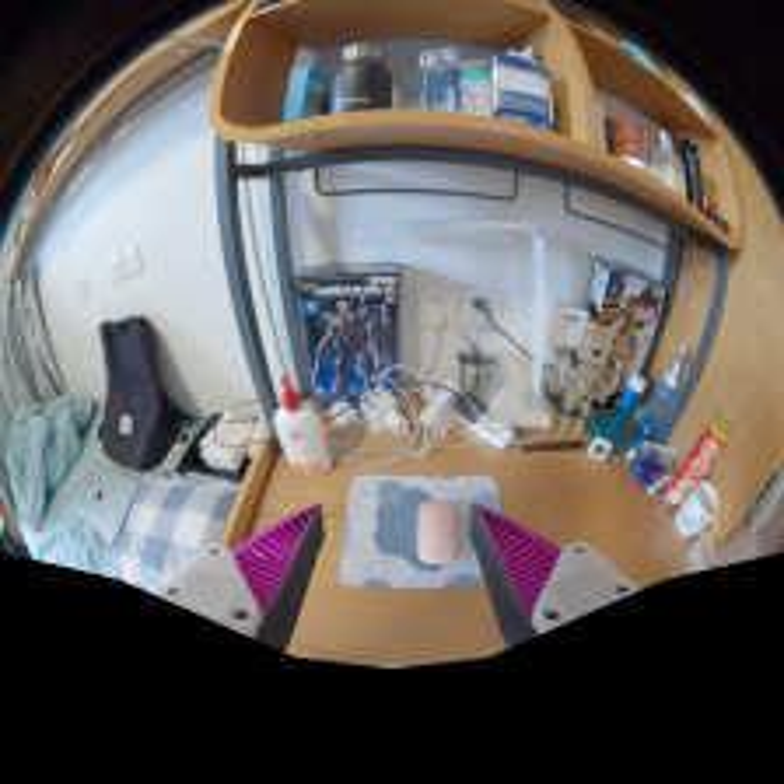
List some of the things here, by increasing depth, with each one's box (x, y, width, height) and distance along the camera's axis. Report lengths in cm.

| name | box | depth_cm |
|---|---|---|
| pink computer mouse | [416, 500, 42, 64] | 48.8 |
| white bottle with red cap | [273, 374, 59, 102] | 53.3 |
| grey mouse pad | [340, 476, 160, 112] | 55.2 |
| robot model box | [298, 262, 101, 144] | 62.8 |

